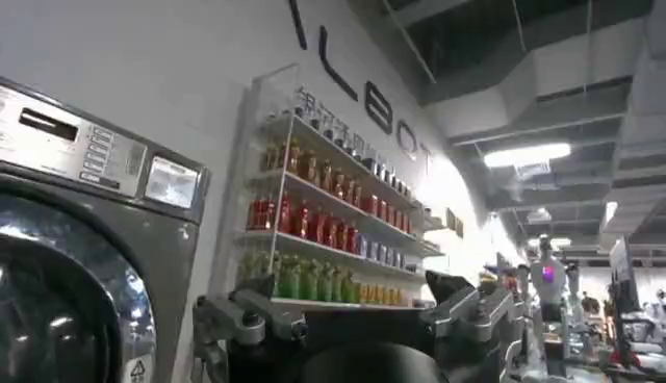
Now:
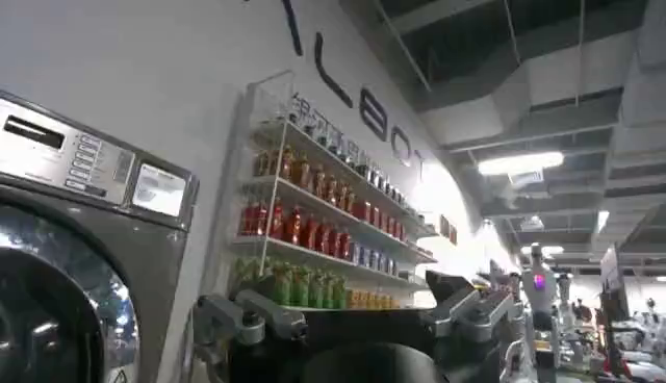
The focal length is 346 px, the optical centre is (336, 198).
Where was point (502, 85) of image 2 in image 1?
[508, 76]
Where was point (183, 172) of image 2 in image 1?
[194, 164]
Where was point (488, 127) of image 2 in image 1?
[494, 119]
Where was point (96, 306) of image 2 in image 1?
[112, 298]
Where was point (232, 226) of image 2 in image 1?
[241, 220]
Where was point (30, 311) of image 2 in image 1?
[47, 304]
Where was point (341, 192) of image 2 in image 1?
[348, 185]
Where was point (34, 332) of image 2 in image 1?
[51, 325]
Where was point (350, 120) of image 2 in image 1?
[355, 113]
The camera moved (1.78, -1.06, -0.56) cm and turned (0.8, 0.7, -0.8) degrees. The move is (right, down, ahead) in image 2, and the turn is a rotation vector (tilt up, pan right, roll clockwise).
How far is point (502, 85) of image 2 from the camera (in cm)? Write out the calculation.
In image 1: (508, 76)
Lens distortion: small
Corrected for the turn = (508, 76) rotated by (-0.8, -0.7, 0.8) degrees = (504, 84)
Parallax in x = 504 − 502 = 2 px, too small to triangulate
Estimated depth ≈ 417.9 cm
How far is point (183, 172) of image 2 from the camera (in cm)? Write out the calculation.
In image 1: (194, 164)
Lens distortion: small
Corrected for the turn = (194, 164) rotated by (-0.8, -0.7, 0.8) degrees = (190, 167)
Parallax in x = 190 − 183 = 7 px, too small to triangulate
Estimated depth ≈ 77.0 cm
